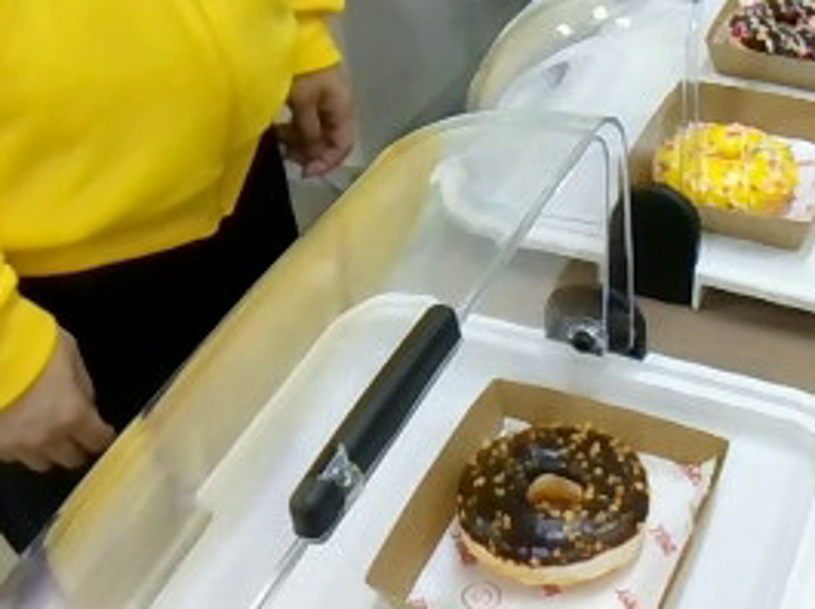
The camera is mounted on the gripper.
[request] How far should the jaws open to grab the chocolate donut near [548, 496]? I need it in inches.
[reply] 3.5
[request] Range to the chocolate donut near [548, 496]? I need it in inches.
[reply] 20.8
